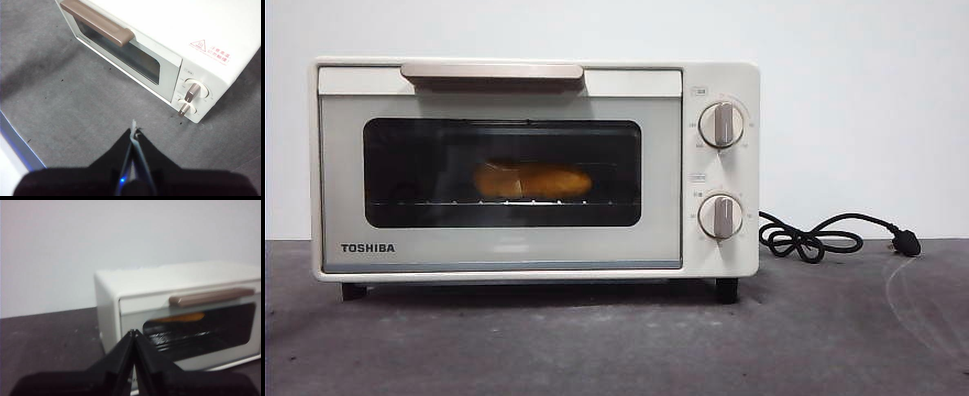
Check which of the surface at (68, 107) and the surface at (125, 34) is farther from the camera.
the surface at (68, 107)
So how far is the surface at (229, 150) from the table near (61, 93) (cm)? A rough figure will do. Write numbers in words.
thirty-nine centimetres
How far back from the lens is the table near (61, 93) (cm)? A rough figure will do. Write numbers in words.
forty-four centimetres
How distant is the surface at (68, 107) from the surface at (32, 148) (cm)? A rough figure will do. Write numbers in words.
eleven centimetres
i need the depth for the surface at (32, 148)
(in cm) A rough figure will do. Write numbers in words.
forty centimetres
